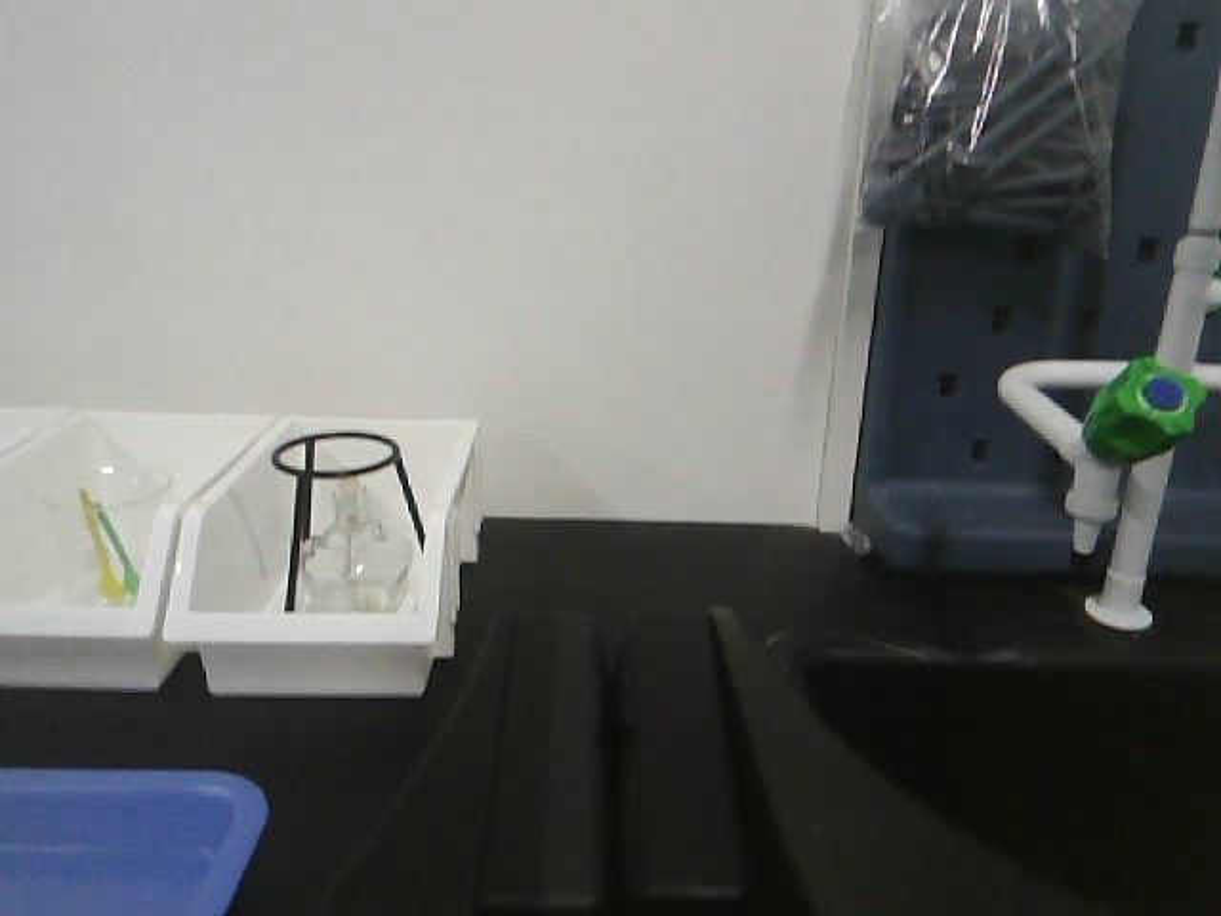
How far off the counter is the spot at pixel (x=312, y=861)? 0 mm
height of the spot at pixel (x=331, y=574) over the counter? 50 mm
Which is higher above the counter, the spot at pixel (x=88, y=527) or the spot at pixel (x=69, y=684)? the spot at pixel (x=88, y=527)
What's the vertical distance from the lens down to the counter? 350 mm
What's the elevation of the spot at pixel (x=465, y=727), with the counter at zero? 292 mm
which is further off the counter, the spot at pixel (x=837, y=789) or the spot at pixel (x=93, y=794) the spot at pixel (x=837, y=789)
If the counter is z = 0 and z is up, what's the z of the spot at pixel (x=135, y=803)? 26 mm
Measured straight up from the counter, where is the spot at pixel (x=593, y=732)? 293 mm
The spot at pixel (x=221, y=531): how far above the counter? 87 mm
